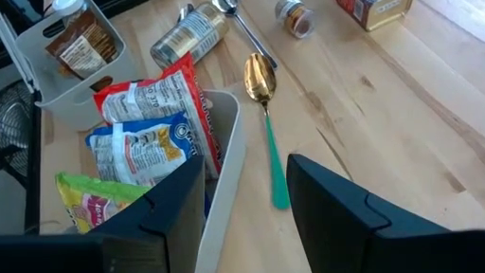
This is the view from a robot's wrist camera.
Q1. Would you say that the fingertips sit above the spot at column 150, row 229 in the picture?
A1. Yes.

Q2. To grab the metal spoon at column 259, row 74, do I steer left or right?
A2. Right.

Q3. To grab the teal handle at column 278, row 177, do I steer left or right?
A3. Right.

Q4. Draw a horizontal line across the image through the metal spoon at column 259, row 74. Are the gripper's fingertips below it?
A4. Yes.

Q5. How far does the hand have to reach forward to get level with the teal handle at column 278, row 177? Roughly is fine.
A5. About 20 cm.

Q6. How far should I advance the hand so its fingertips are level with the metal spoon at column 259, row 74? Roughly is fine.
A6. 29 cm or so.

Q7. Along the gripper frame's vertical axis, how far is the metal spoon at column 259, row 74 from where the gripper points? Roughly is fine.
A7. Move the gripper 3 cm down.

